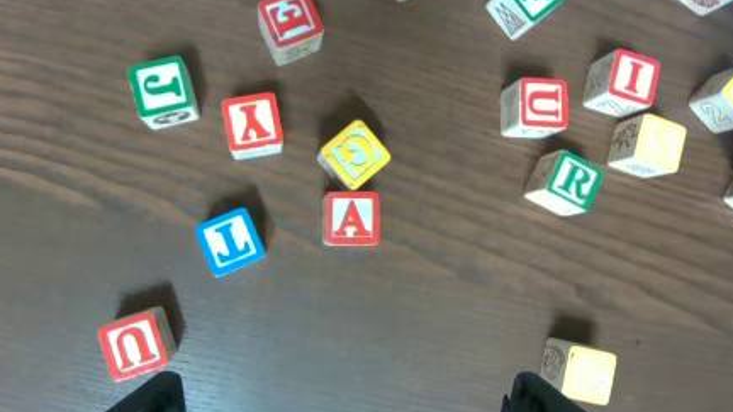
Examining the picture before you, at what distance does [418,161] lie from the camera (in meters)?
0.351

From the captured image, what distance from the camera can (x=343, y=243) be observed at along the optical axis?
309 millimetres

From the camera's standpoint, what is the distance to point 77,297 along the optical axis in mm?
311

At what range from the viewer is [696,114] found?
0.385 m

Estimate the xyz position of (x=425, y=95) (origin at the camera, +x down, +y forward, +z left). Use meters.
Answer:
(-0.070, 0.355, -0.037)

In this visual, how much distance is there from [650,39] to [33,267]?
42.1 centimetres

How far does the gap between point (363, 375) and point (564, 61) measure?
0.242 m

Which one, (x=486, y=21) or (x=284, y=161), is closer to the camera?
(x=284, y=161)

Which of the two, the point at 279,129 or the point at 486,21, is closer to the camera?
the point at 279,129

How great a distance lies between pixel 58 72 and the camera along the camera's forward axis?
31.9 centimetres

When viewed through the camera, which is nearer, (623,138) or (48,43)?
(48,43)

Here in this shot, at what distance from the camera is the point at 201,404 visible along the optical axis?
318 millimetres

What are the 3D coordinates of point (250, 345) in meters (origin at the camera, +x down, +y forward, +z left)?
(0.083, 0.326, 0.069)

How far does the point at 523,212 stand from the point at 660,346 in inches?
5.05

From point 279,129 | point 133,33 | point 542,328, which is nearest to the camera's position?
point 279,129

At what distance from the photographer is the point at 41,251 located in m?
0.310

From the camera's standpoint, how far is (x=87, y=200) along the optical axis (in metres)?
0.316

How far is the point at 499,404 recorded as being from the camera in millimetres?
348

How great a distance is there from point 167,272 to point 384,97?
171mm

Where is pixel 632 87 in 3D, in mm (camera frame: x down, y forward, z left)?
(-73, 345, -163)

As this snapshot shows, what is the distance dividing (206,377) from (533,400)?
10.77 inches

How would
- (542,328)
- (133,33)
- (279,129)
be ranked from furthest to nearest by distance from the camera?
(542,328), (133,33), (279,129)

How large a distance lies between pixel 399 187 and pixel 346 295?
7.5 centimetres
